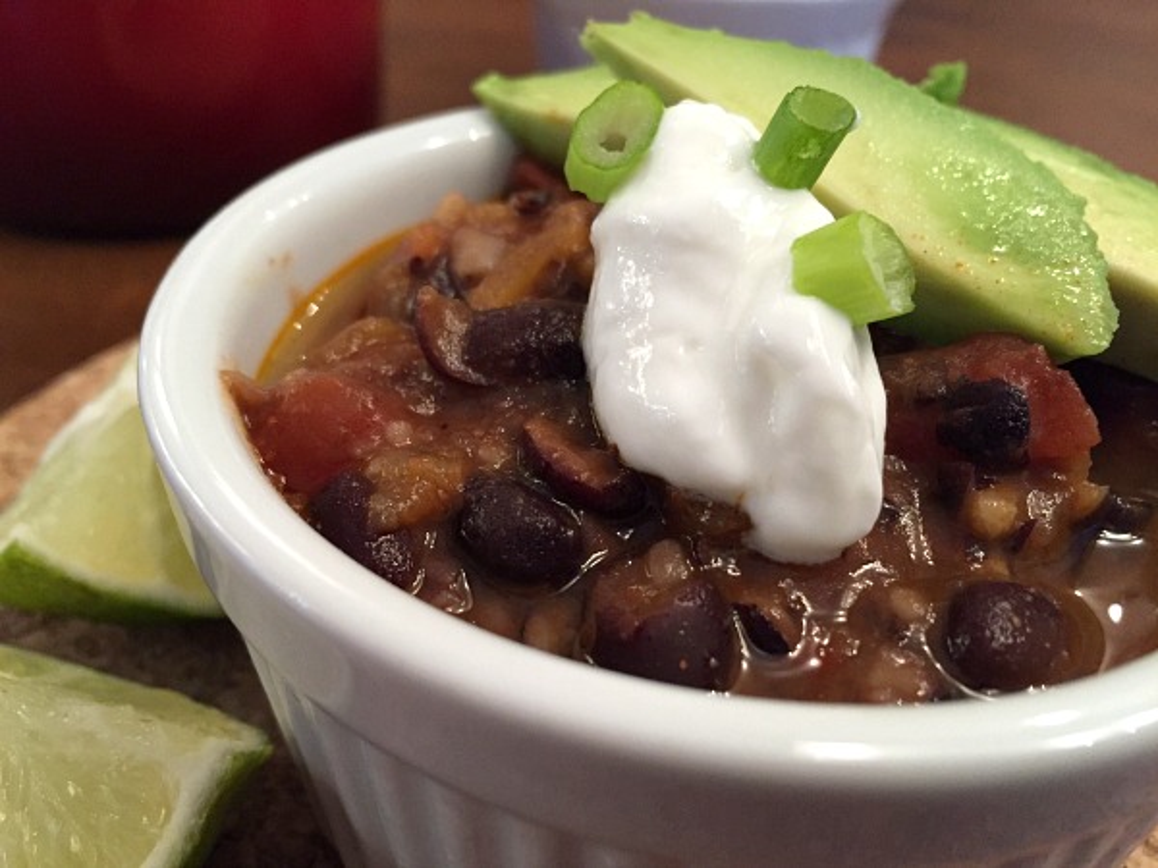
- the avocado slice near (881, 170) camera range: 17.8 centimetres.
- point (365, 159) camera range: 21.6 centimetres.
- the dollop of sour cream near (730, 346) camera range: 15.9 centimetres.
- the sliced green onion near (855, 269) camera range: 15.5 centimetres.
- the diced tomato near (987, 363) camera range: 16.8 centimetres.
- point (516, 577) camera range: 16.2 centimetres.
